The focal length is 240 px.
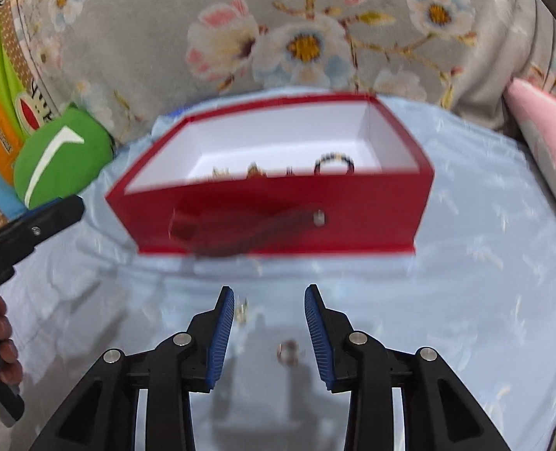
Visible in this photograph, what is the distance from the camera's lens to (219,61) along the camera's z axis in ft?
1.40

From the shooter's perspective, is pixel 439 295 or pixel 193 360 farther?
pixel 439 295

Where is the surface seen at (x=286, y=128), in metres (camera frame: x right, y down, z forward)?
(0.016, -0.167, 0.389)

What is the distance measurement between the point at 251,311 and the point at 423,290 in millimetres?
155

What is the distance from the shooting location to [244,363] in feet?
0.53

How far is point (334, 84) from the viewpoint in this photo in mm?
463

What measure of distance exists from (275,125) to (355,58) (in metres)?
0.25

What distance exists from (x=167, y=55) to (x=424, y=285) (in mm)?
622

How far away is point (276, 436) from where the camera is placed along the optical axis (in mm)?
116

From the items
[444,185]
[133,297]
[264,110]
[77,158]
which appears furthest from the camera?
[77,158]

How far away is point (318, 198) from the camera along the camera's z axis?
7.38 inches

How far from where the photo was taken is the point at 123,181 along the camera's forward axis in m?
0.25

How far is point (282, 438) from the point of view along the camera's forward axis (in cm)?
11.5

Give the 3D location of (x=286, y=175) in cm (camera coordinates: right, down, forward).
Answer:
(0.6, -3.7, 17.6)

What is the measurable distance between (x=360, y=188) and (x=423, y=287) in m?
0.11

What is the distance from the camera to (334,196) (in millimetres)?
184

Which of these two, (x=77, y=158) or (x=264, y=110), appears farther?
(x=77, y=158)
